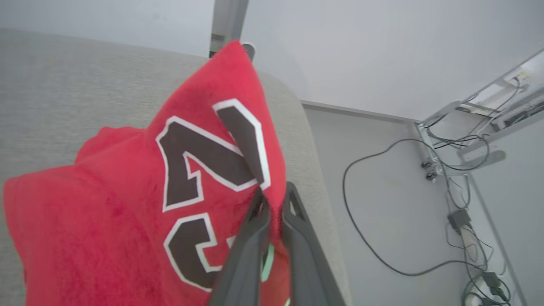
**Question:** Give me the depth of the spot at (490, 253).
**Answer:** Roughly 73.9 cm

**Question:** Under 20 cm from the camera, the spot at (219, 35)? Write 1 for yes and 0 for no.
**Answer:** 0

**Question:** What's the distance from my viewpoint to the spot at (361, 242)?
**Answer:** Roughly 62.2 cm

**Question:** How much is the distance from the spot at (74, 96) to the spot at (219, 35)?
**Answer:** Roughly 34.8 cm

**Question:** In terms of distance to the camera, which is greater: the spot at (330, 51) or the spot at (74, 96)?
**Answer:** The spot at (330, 51)

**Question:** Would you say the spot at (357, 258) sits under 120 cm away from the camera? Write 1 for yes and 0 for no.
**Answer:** 1

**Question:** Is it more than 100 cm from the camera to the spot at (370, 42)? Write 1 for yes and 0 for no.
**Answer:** 0

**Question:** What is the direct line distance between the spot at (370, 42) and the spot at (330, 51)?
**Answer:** Roughly 11.5 cm

